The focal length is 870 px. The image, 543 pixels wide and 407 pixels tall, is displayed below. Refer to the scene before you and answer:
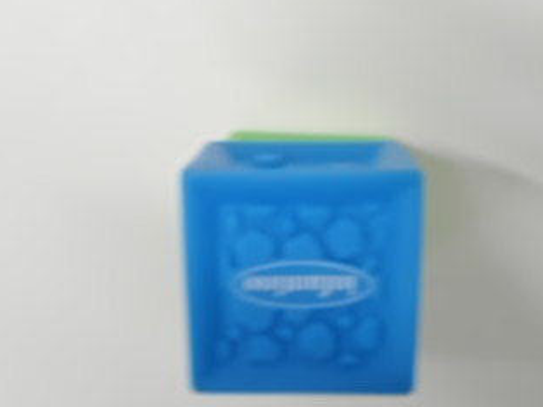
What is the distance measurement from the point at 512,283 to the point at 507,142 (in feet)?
0.158

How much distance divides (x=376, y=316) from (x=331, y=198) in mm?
28

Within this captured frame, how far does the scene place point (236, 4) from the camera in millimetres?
284

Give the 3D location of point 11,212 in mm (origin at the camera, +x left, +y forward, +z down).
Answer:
(88, 302, 3)

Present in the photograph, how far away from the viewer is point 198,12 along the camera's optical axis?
0.937 feet

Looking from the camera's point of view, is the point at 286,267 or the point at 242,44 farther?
the point at 242,44

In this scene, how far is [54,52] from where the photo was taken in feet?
0.954

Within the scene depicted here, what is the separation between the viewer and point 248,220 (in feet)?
0.618

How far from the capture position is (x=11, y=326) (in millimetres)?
310

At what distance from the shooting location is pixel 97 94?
29.2 cm

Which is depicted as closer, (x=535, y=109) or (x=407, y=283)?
(x=407, y=283)

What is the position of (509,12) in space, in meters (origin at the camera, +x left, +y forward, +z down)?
(-0.075, 0.280, -0.059)

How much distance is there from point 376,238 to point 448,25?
117mm

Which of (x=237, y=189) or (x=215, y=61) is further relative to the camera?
(x=215, y=61)

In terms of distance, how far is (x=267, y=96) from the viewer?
28.9 centimetres

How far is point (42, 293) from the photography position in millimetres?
307

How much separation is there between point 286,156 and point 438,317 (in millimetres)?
106

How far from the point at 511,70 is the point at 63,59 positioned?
14.4 cm

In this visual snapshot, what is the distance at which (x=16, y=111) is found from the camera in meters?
0.295

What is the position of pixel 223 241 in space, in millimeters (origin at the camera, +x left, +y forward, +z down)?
(10, 189, 8)
